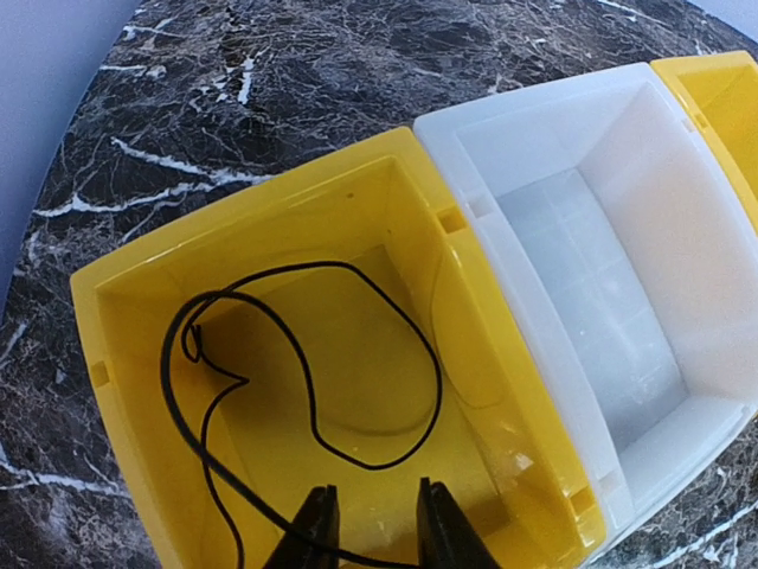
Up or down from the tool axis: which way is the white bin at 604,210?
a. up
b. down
a
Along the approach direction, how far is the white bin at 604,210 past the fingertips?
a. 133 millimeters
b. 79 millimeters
a
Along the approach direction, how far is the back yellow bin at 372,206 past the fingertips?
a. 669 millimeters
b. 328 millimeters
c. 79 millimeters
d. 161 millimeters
c
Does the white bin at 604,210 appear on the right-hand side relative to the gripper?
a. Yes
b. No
a
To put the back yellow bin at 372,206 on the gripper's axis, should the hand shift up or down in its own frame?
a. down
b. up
b
